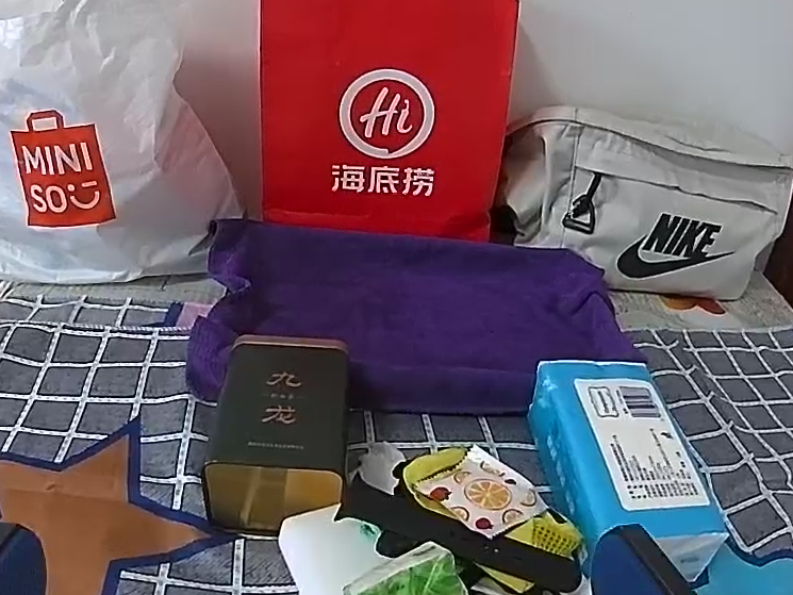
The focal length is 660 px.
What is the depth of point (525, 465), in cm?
43.6
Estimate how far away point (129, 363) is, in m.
0.50
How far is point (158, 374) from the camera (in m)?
0.49
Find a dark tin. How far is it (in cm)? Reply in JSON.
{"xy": [279, 429], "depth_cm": 37.0}
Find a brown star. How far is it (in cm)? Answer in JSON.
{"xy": [77, 530], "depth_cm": 37.0}
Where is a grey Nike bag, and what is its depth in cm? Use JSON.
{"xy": [651, 205], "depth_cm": 58.7}
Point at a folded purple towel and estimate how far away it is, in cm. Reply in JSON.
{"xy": [407, 312], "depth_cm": 57.4}
